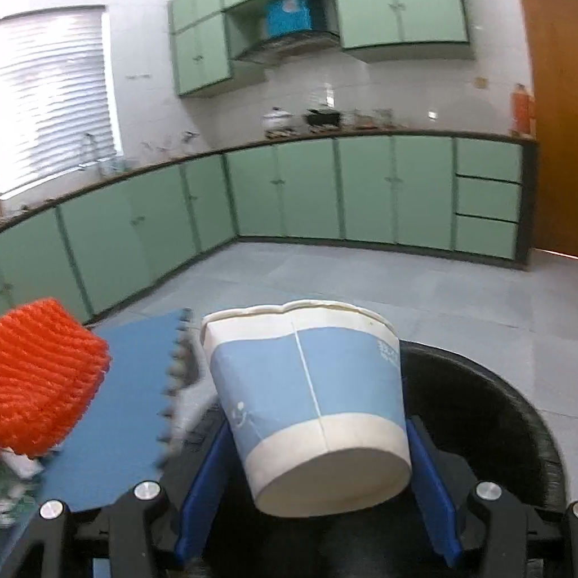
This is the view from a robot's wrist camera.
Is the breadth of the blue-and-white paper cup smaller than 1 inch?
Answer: no
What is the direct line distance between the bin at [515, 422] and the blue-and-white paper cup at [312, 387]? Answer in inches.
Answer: 10.5
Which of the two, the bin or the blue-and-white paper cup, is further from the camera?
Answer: bin
